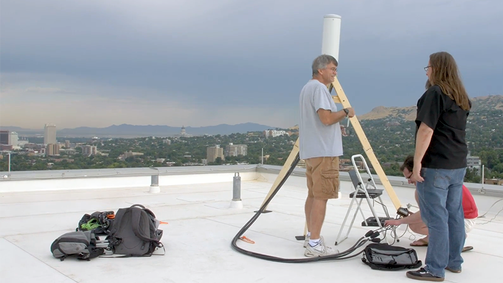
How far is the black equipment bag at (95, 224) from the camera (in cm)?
451.6
